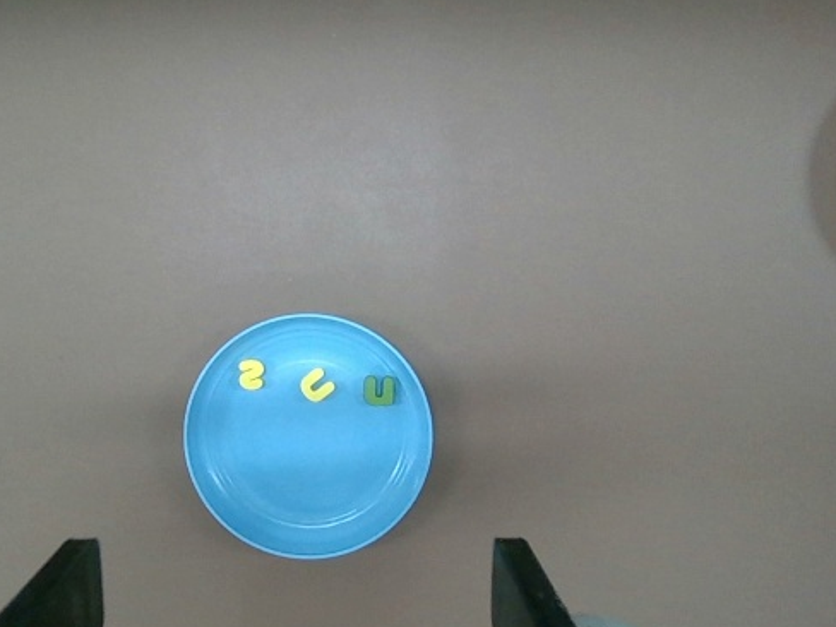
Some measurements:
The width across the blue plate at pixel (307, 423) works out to 20 centimeters.
